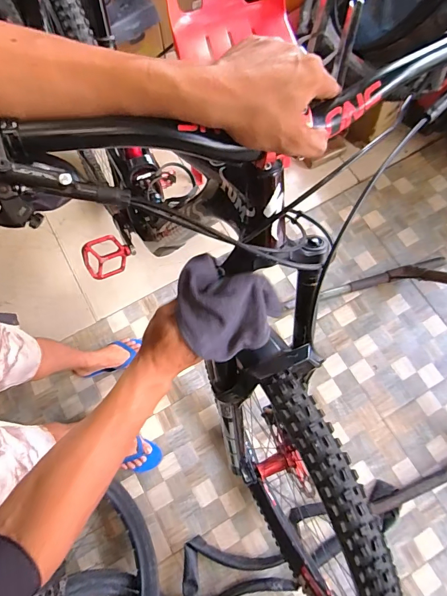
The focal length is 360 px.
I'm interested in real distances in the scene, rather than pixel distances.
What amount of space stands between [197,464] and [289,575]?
0.411 metres

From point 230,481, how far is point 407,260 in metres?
1.029

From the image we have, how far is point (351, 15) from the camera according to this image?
3.740 ft

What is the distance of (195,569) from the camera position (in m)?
1.023

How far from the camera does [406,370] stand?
124.9 centimetres

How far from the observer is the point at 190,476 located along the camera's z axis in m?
1.163

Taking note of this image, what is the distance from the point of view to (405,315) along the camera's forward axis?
1.318m

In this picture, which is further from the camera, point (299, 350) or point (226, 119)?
point (299, 350)

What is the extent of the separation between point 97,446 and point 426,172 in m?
1.634

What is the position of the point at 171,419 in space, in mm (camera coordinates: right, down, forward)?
(-179, 418, 1224)

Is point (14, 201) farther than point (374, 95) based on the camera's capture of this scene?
No

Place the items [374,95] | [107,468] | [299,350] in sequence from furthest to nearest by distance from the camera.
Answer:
[299,350] > [107,468] > [374,95]

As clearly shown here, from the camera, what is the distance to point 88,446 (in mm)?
388

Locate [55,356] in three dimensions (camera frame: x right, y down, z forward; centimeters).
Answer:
(-44.7, 15.6, 95.9)

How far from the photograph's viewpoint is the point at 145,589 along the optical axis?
949 millimetres

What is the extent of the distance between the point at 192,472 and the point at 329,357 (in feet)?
1.991

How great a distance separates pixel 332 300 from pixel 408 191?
1.901ft

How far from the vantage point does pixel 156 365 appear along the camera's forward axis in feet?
1.448

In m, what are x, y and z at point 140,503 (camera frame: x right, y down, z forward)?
(-0.264, 0.661, 1.137)

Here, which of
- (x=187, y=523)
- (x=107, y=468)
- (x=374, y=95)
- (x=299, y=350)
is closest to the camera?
(x=374, y=95)

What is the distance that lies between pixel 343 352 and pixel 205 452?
0.594 metres

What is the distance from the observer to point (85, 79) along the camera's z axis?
0.872 feet

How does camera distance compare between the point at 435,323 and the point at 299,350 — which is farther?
the point at 435,323
